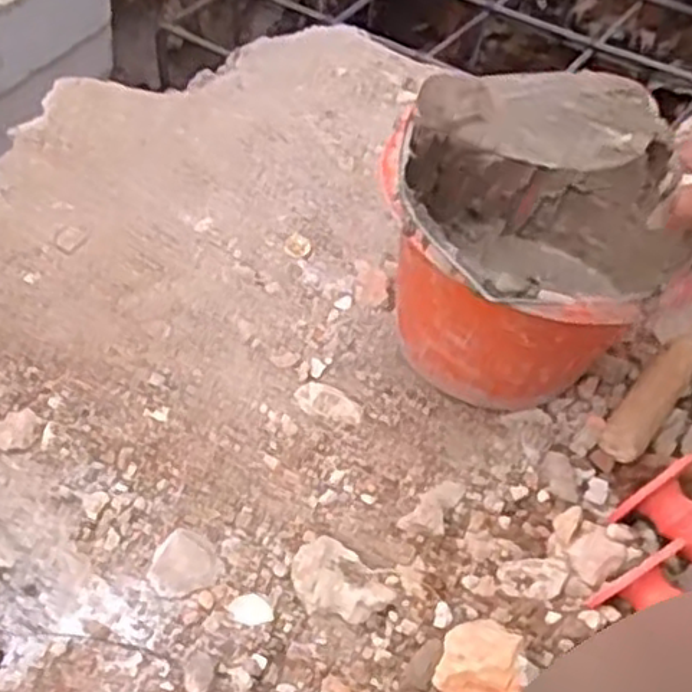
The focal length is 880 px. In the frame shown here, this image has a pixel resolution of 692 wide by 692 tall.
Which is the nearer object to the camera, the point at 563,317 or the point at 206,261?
the point at 563,317

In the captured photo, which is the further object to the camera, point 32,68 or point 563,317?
point 32,68

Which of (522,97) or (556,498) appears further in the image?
(556,498)

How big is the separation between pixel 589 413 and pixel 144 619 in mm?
381

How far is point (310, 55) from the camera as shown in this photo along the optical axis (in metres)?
1.065

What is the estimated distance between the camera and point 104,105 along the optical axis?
2.920 ft

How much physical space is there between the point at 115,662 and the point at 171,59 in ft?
4.535

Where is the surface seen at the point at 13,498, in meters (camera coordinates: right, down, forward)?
(-0.253, 0.115, 0.638)

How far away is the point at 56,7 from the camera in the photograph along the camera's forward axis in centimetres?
111.5

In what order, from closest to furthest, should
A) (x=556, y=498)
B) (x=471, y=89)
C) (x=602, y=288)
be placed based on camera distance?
(x=471, y=89), (x=556, y=498), (x=602, y=288)

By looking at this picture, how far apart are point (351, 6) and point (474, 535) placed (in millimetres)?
1538

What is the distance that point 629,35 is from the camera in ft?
6.370

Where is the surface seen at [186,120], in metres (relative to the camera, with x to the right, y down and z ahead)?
(-0.161, -0.221, 0.904)

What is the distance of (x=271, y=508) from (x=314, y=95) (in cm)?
51.0

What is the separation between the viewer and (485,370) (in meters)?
0.673

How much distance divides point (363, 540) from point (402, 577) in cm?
4.4

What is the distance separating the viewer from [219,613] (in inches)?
22.78

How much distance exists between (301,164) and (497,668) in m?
0.531

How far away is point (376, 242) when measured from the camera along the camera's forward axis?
835 mm

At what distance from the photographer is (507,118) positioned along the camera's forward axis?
0.554 m

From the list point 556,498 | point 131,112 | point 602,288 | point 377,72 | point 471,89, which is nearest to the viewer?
point 471,89

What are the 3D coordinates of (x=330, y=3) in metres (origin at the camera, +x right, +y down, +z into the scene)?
(-0.042, -0.698, 1.959)

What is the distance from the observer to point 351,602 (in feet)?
1.927
